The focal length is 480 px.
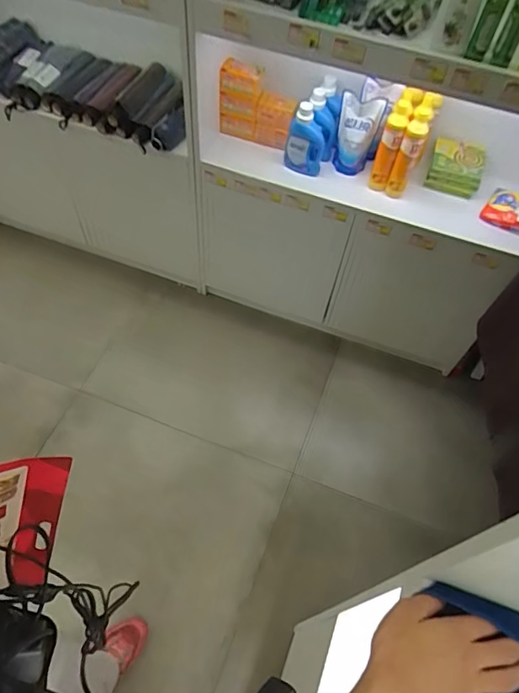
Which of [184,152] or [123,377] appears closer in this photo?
[184,152]

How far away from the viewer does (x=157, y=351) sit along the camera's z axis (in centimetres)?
181.4

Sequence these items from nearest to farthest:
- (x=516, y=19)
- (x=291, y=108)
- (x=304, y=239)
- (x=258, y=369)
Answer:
(x=516, y=19) < (x=291, y=108) < (x=304, y=239) < (x=258, y=369)

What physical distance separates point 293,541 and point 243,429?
440 millimetres

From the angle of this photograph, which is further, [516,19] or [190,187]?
[190,187]

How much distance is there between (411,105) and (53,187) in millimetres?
1207

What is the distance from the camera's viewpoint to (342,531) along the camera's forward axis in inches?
54.71

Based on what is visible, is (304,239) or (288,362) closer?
(304,239)

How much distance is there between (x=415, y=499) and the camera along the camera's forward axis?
4.771ft

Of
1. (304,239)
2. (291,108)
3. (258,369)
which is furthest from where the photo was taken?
(258,369)

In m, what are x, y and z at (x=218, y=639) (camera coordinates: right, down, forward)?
(-0.108, 0.774, 1.191)

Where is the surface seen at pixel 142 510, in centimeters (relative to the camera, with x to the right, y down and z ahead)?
(-35.3, 49.6, 139.7)

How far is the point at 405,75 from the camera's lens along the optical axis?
1.086 m

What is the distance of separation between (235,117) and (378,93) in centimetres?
43.2

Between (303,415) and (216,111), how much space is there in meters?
0.984

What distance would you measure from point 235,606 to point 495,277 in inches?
44.32

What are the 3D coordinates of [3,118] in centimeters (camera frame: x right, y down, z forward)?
(-81.3, -71.7, 158.6)

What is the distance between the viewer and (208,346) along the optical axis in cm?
181.0

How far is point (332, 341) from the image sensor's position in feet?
5.861

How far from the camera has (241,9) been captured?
3.761 feet

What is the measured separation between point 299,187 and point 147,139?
46.6 cm

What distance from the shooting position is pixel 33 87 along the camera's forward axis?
153.9 cm

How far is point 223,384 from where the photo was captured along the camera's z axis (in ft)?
5.811
